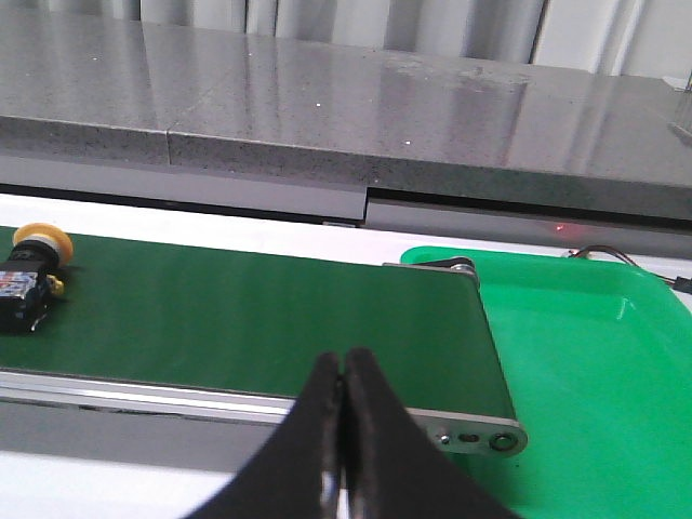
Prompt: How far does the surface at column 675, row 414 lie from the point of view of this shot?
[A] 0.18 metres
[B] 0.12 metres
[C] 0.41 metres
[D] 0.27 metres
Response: C

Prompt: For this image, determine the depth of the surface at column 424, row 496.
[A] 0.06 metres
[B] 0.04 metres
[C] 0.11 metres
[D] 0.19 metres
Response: A

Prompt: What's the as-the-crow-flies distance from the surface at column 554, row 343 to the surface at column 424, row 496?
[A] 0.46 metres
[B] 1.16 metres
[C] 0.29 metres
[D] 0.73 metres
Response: A

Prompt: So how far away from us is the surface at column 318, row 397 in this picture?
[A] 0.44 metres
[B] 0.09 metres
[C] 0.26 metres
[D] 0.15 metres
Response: B

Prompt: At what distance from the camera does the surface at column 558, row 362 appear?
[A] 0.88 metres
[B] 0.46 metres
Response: B

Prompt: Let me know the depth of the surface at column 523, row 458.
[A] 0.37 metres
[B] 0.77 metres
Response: A

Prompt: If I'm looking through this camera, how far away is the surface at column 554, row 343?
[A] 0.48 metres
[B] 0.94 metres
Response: A

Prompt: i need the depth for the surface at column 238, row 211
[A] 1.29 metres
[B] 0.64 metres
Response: B

